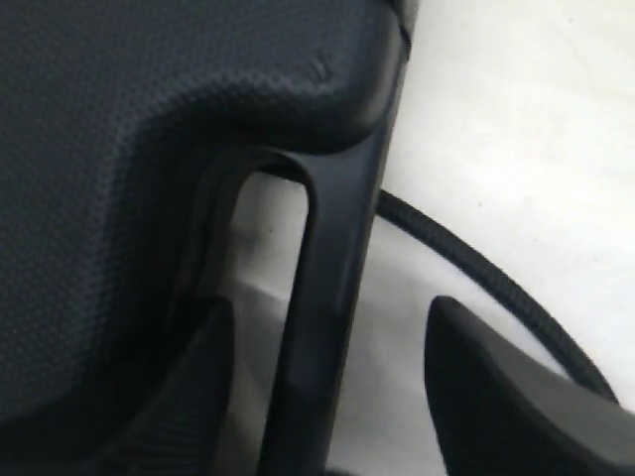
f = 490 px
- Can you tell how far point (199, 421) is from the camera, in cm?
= 8.8
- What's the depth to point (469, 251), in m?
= 0.130
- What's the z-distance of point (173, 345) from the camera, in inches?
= 3.5
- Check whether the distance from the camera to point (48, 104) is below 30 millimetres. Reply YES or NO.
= NO
